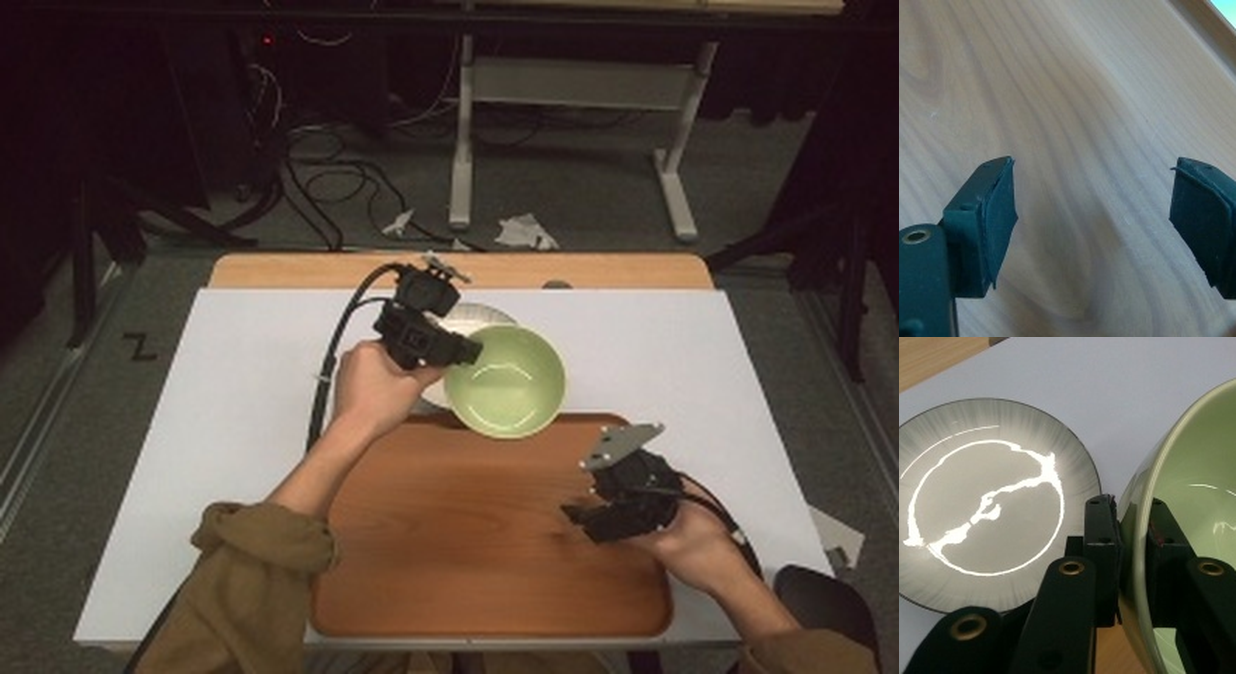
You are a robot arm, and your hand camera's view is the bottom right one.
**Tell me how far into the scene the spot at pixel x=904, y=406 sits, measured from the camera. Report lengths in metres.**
0.296

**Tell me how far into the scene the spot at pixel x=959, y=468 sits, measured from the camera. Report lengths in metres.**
0.271

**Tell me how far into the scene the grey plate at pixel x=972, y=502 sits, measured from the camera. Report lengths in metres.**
0.262

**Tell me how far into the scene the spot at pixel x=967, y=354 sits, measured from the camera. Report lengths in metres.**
0.352

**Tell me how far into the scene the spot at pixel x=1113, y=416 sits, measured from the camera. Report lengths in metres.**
0.319

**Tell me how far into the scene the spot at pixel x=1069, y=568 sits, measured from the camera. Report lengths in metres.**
0.073

